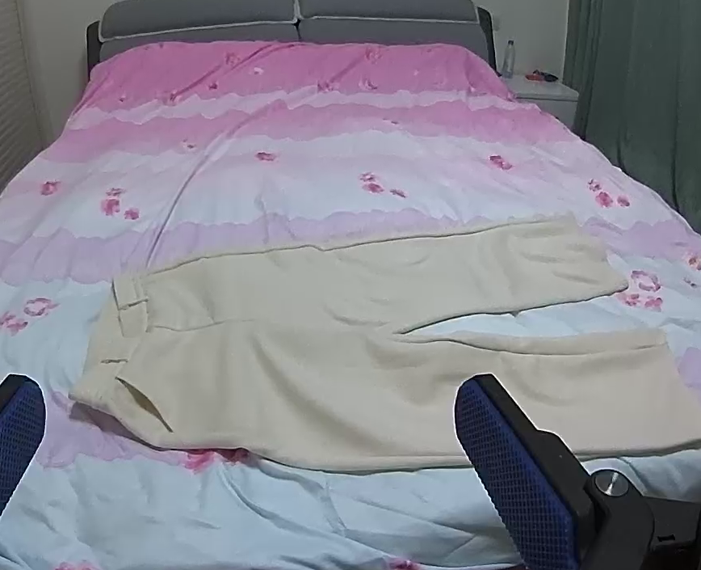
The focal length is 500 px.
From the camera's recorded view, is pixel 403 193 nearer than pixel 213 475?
No

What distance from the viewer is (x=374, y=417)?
615 mm

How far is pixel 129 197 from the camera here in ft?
3.184

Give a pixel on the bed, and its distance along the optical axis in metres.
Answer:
(224, 505), 0.508 metres

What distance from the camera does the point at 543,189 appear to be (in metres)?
1.090

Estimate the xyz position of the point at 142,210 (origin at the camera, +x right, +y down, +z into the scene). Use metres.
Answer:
(-0.422, -0.149, 0.944)

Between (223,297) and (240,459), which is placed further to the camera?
(223,297)

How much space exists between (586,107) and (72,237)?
2437 millimetres

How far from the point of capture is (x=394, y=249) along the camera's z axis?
89.9 centimetres

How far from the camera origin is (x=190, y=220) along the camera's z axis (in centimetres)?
93.7

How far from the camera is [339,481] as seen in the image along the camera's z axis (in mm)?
545

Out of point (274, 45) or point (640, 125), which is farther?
point (640, 125)

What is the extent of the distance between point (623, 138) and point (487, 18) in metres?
0.890

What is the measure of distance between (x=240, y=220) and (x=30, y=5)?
2065 millimetres

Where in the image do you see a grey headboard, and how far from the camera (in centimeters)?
[288, 12], 196.9 centimeters

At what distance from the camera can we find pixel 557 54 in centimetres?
253.7

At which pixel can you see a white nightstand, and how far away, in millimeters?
(543, 89), 2430 millimeters

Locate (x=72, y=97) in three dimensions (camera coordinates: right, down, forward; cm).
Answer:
(-142.9, -97.7, 217.1)

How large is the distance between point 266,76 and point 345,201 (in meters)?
0.851

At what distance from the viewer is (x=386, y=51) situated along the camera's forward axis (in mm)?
1783
